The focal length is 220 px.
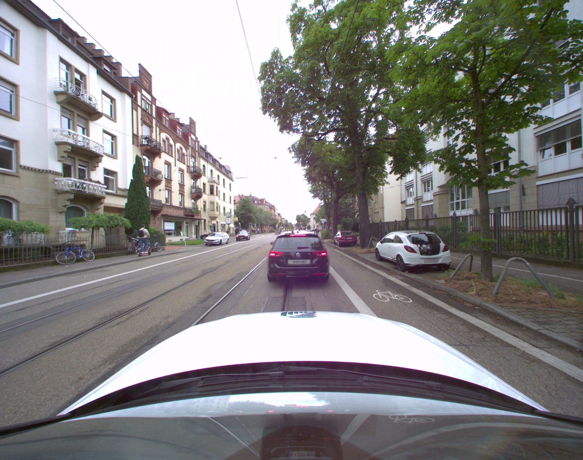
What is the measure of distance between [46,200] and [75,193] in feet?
5.06

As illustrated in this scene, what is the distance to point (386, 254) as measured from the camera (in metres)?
9.53

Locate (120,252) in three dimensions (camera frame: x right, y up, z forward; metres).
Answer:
(-11.14, -1.50, 13.87)

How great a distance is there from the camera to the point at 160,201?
2785 centimetres

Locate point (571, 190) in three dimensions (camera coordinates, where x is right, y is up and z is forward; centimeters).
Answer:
(1468, 200, 1159)

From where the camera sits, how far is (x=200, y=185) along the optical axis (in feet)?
130

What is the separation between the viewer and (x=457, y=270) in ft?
21.6

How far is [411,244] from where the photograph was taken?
782 centimetres

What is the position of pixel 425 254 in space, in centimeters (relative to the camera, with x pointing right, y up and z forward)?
(453, -89, 762)

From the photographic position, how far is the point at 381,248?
10.00 meters

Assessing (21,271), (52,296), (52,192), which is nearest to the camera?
(52,296)

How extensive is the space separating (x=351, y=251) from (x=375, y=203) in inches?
1127

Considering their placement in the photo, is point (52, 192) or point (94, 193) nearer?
point (52, 192)

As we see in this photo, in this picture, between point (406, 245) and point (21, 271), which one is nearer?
point (406, 245)

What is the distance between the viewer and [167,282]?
6.59 metres

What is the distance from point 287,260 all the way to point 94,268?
9777 mm

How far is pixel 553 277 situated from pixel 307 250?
6.60 meters

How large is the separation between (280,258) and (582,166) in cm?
1638

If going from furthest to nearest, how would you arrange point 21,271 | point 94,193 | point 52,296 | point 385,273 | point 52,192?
point 94,193 > point 52,192 > point 21,271 > point 385,273 > point 52,296

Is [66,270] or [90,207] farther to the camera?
[90,207]

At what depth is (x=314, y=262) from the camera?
564 cm

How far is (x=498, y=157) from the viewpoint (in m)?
5.24

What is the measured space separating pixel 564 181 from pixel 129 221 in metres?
27.2
